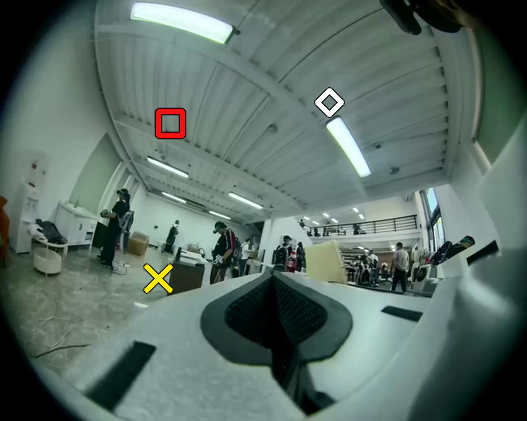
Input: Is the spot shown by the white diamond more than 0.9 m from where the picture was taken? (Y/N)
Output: Y
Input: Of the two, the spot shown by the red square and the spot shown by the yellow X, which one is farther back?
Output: The spot shown by the yellow X
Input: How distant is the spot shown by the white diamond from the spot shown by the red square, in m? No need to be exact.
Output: ~2.6 m
